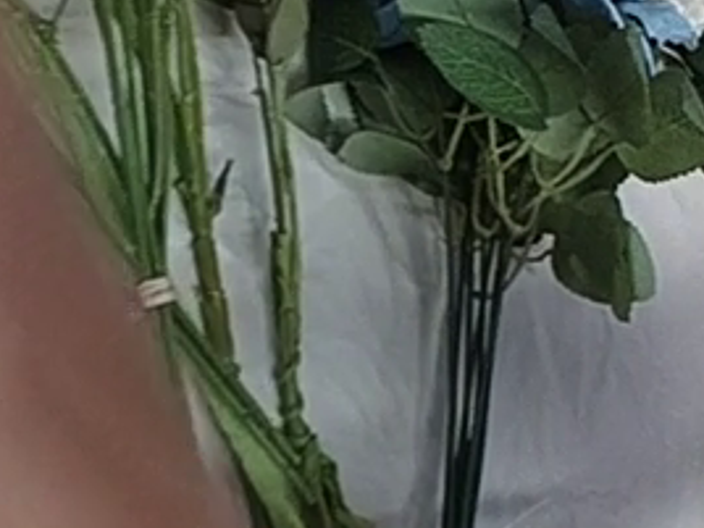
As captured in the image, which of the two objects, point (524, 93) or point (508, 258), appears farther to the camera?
point (508, 258)

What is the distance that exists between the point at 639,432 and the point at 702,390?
0.07 meters

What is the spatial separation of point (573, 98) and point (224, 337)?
138mm

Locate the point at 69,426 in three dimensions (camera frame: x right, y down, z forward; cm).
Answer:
(-5.1, 2.9, 15.7)

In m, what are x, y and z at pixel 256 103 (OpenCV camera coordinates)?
(-0.030, -0.052, 0.287)

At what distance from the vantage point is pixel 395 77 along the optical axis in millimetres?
304

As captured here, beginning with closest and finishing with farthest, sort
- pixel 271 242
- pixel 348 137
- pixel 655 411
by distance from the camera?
pixel 271 242 < pixel 348 137 < pixel 655 411

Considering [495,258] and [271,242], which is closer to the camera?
[271,242]

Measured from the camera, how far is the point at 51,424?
0.510 feet

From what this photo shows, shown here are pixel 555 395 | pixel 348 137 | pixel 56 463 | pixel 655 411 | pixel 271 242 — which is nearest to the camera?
pixel 56 463

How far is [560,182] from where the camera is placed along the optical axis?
300mm

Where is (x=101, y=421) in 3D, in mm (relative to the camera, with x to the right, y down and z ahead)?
(-46, 28, 159)

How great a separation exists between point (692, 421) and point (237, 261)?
26.0cm

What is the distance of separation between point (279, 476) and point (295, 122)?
0.12 meters

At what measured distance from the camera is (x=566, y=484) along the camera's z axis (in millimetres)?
329

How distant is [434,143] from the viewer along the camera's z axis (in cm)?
29.9

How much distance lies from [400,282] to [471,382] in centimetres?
4.1

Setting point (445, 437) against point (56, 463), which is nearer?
point (56, 463)

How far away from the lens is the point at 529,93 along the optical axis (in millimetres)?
277

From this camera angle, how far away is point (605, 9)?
0.917 feet

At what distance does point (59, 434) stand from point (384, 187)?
0.18m

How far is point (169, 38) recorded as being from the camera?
0.22 meters

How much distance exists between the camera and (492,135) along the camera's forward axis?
293mm
